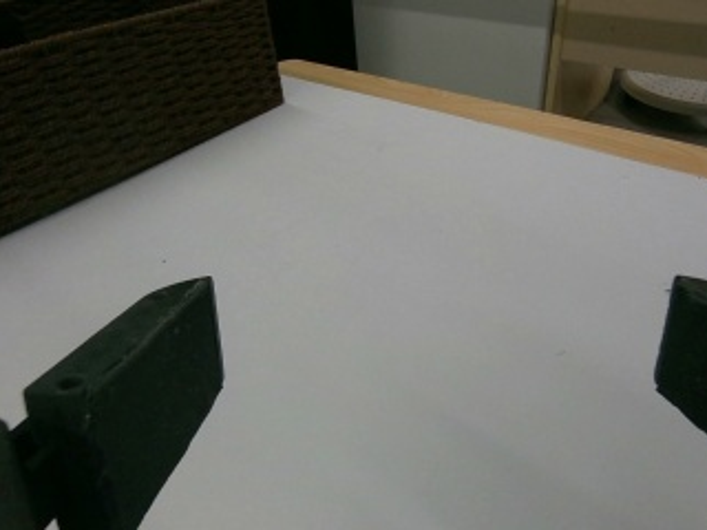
Need depth of the surface at (60, 352) from the camera. Tell me briefly.
From the viewpoint of this photo, the surface at (60, 352) is 11.9 inches away.
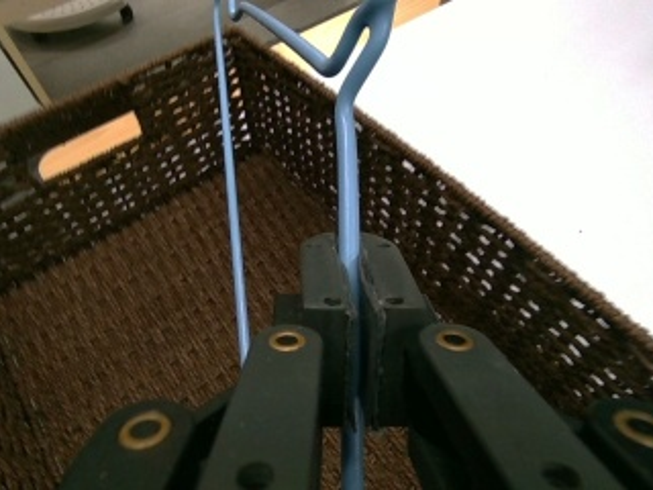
Need depth of the surface at (637, 47) from the camera. Tell me briefly.
From the viewpoint of this photo, the surface at (637, 47) is 19.5 inches away.
